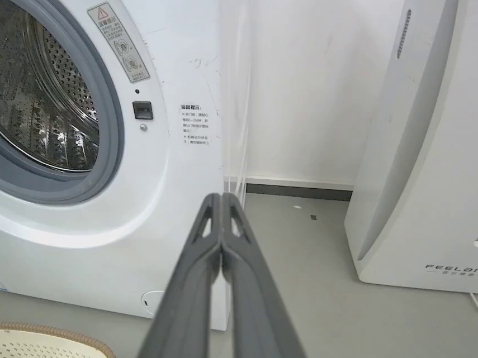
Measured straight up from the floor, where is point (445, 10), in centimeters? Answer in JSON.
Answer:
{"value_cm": 57.5}
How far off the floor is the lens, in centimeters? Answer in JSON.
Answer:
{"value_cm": 60.2}
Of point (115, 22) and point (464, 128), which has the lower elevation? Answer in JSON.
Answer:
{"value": "point (464, 128)"}
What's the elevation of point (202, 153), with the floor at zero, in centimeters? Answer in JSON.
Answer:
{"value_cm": 44.3}
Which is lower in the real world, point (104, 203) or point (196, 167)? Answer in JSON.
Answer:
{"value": "point (104, 203)"}
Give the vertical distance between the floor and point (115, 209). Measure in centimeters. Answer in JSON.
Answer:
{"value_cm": 32.1}
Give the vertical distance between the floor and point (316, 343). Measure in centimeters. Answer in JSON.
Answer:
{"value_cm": 0.0}
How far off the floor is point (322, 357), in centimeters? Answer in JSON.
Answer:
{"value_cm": 0.0}
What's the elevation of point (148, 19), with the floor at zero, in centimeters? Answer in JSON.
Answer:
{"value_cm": 58.2}
